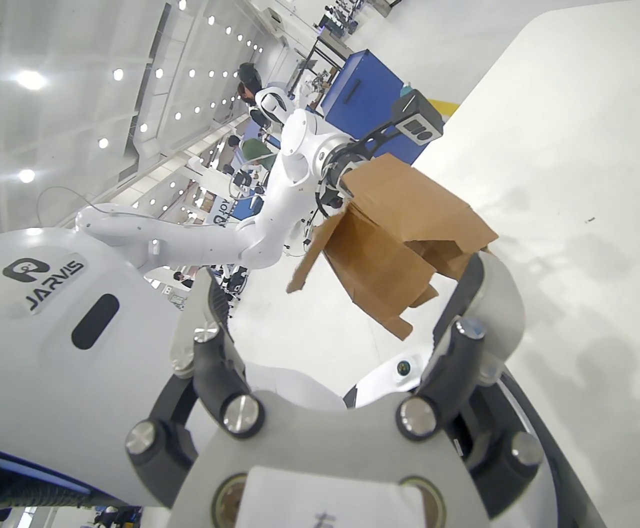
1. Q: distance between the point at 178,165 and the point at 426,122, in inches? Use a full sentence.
In the real scene, the point at 178,165 and the point at 426,122 are separated by 268.9 inches, point to point.
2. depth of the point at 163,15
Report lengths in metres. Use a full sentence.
From the lens, the point at 163,15 is about 3.880 metres away.
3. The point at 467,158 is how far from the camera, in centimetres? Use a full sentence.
From the lens, the point at 467,158 is about 54.5 centimetres away.
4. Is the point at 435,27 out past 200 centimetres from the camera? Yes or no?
Yes
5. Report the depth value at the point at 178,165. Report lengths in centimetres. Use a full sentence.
The camera sees the point at 178,165 at a depth of 567.8 centimetres.
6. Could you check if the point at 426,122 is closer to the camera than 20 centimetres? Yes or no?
No
